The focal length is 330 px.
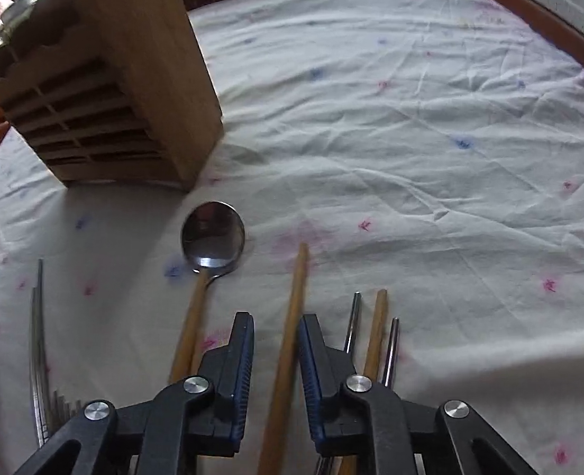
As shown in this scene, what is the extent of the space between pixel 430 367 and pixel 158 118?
0.17m

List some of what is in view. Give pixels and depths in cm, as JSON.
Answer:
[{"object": "spoon", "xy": [213, 235], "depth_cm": 15.0}]

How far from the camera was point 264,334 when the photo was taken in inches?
5.12

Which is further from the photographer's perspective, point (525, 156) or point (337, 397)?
point (525, 156)

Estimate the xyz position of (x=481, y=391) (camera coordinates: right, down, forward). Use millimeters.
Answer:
(72, 57, 98)

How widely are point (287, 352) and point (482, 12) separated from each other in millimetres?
417

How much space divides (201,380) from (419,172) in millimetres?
142

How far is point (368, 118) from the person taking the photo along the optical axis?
191 millimetres

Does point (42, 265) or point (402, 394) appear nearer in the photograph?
point (402, 394)

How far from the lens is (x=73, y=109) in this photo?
14.5cm

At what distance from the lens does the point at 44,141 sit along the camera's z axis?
17.8 cm

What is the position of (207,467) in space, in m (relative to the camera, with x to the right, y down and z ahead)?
(-0.032, 0.090, 0.101)

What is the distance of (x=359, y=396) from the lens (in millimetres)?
75

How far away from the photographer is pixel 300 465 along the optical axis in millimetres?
98

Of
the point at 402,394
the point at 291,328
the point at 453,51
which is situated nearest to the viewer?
the point at 402,394

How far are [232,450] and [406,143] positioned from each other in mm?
170

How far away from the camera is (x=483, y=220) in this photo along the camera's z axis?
0.14 m

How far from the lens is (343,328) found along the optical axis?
12.5 cm
